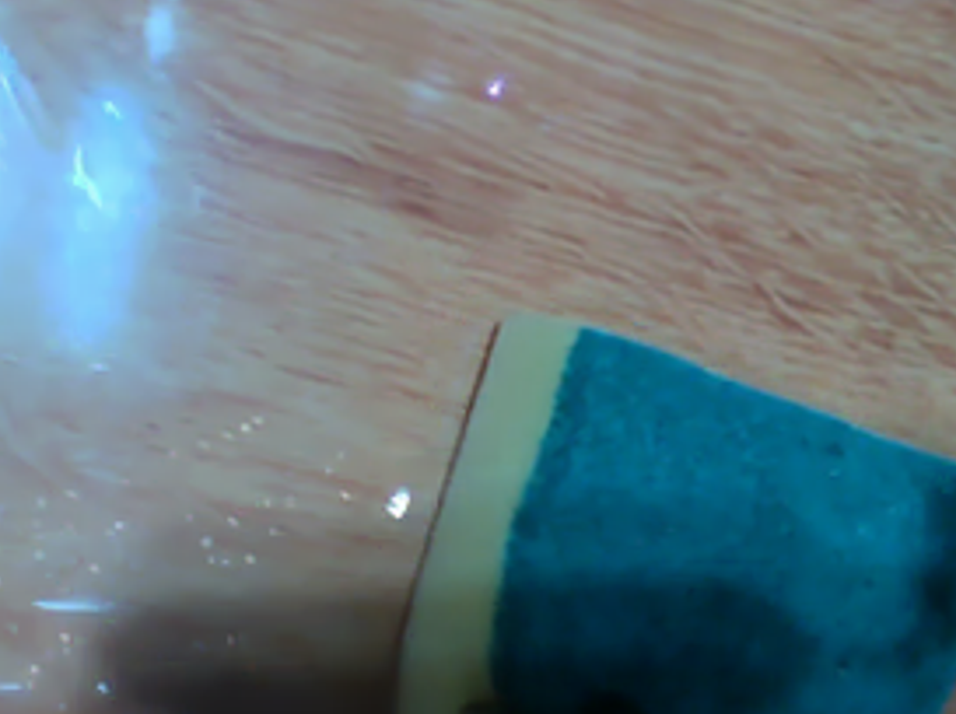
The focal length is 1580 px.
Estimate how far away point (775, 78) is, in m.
0.25
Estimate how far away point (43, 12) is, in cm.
23.2
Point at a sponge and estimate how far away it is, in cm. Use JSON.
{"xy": [716, 561], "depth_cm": 22.4}
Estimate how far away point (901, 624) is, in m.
0.23
